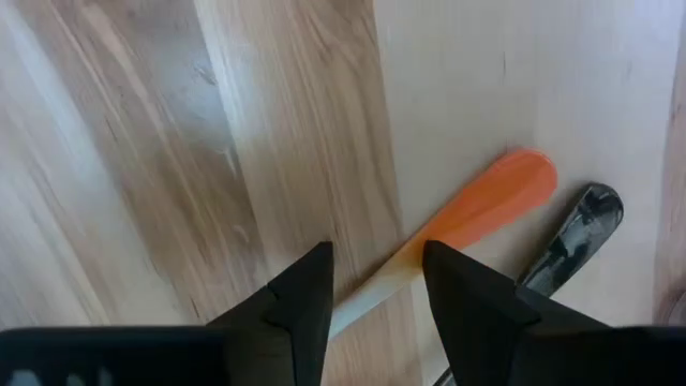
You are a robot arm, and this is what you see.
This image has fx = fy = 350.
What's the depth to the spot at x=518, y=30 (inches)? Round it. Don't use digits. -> Four inches
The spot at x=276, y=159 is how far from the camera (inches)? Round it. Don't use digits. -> Four inches
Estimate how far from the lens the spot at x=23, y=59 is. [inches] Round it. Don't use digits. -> Three inches
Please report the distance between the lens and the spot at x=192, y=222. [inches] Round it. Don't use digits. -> Four inches
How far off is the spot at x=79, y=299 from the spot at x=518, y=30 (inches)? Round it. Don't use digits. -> Six inches
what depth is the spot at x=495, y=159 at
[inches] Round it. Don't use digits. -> Four inches
